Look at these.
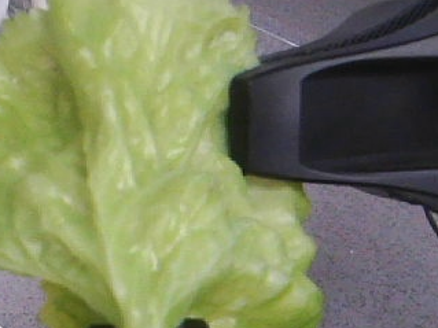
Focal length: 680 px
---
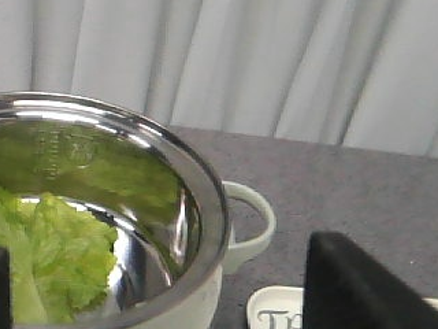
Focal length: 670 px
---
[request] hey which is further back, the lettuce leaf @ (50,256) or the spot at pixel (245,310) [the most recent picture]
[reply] The spot at pixel (245,310), it's more distant.
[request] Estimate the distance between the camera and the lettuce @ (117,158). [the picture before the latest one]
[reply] Estimated at 12.1cm.
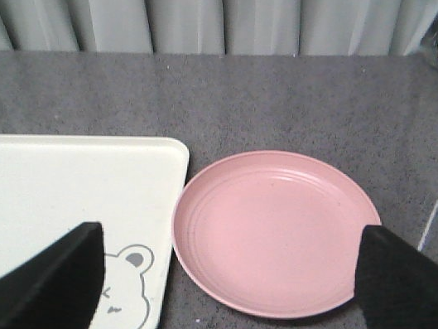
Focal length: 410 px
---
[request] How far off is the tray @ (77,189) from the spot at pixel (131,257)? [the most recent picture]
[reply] Straight line: 11.9cm.
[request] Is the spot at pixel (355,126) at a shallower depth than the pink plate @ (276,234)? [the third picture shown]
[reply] no
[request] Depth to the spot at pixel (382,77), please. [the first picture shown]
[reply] Around 16.4cm.
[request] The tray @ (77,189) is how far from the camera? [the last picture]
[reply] The camera is 46.4cm from the tray @ (77,189).
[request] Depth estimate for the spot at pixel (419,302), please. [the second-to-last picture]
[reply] Looks like 9.9cm.
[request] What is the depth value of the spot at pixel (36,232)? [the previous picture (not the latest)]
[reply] About 48.2cm.
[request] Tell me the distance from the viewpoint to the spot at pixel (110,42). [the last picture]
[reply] 72.3cm or so.
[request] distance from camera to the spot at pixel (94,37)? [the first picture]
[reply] The depth is 12.5cm.
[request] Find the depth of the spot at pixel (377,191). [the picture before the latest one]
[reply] The spot at pixel (377,191) sits about 76.9cm away.
